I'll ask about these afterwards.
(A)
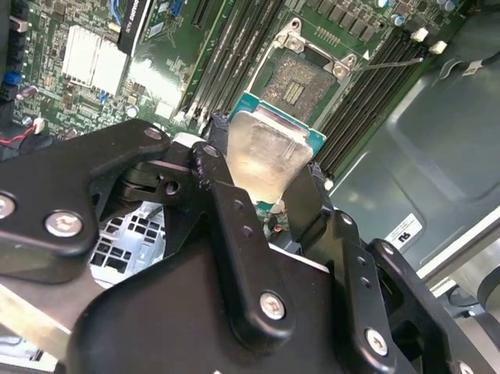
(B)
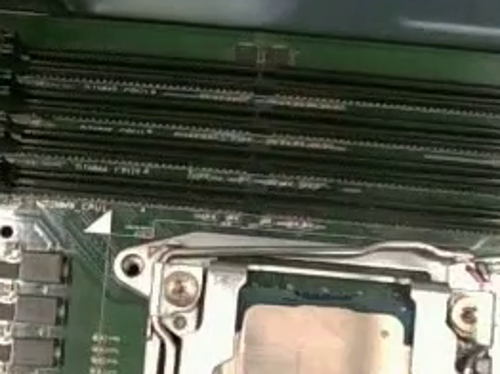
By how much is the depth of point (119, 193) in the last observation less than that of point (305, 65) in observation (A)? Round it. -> 7 cm.
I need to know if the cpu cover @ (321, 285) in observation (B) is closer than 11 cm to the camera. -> Nope.
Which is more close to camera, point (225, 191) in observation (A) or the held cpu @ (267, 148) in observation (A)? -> Point (225, 191) in observation (A).
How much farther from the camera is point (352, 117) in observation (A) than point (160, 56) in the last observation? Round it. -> 9 cm.
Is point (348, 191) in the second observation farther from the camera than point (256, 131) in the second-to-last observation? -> Yep.
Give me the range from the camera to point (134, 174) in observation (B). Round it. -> 19 cm.
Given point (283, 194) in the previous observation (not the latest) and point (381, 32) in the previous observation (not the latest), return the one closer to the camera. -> Point (283, 194) in the previous observation (not the latest).
